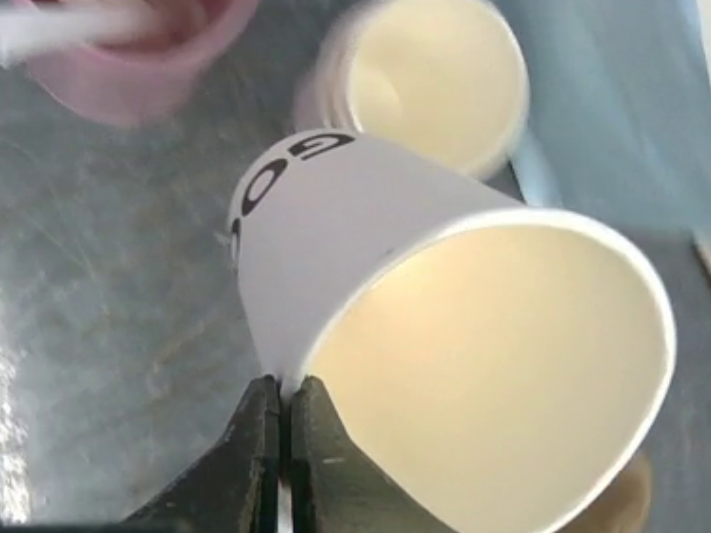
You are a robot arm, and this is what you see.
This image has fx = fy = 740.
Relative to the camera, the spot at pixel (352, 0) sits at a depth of 47.0 cm.
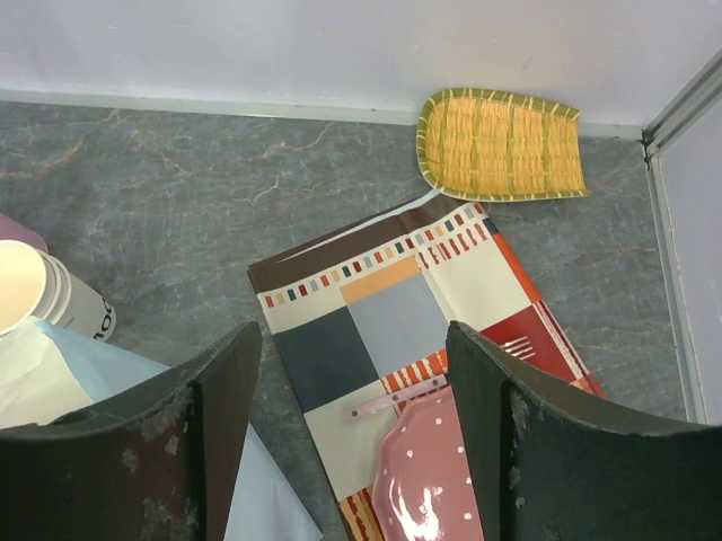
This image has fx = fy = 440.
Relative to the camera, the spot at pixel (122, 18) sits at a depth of 51.8 cm.
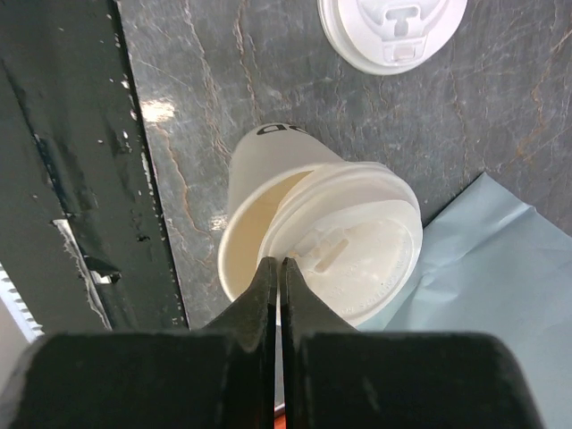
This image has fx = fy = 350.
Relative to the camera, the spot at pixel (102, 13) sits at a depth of 18.5 cm.
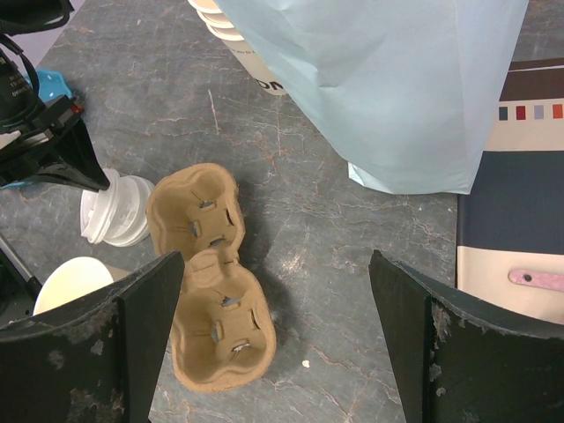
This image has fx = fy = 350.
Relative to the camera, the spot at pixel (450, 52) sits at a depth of 13.5 cm.
